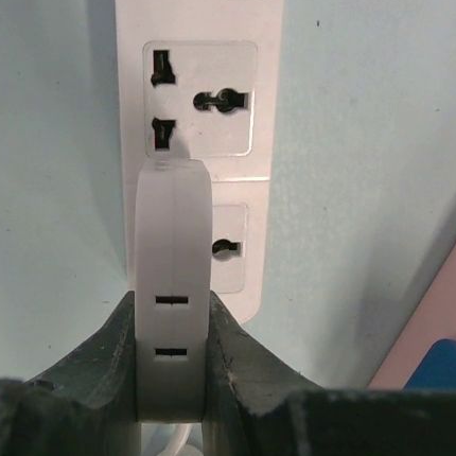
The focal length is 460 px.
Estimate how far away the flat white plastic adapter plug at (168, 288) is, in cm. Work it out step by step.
Physical span ~ 1.7 cm
Opposite edges: (134, 288), (209, 289)
Span in pixels = sqrt((209 - 134)**2 + (289 - 288)**2) = 75 px
Depth = focal length * physical span / span in pixels = 460 * 1.7 / 75 = 10.4 cm
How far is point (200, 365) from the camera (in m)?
0.11
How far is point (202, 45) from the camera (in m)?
0.13
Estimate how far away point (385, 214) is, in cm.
19.1
